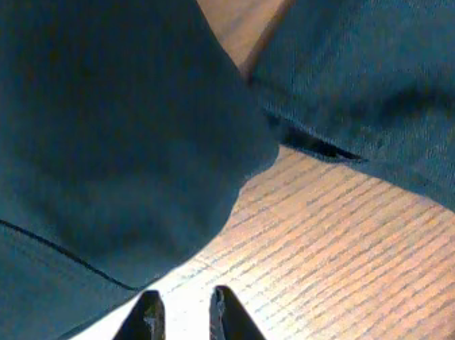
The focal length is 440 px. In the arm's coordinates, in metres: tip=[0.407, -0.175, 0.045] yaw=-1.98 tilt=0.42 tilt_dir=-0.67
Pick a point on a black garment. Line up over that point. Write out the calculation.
Black garment: at (435, 78)
Going straight down, the gripper lands at: (165, 262)
Offset right in the image ≈ 0.089 m
Offset up in the image ≈ 0.061 m
Image right, in the arm's axes = (cos(yaw), sin(yaw)) = (cos(-1.98), sin(-1.98)) = (-0.398, -0.917)
Image up, in the arm's axes = (-sin(yaw), cos(yaw)) = (0.917, -0.398)
Move = offset right * image right + offset up * image up = 0.089 * (-0.398, -0.917) + 0.061 * (0.917, -0.398) = (0.021, -0.106) m
Target = tip + move = (0.407, -0.175) + (0.021, -0.106) = (0.428, -0.281) m
Distance to move = sqrt(0.021^2 + (-0.106)^2) = 0.108 m
Lined up already (within 0.02 m)? 0.108 >= 0.02, so no
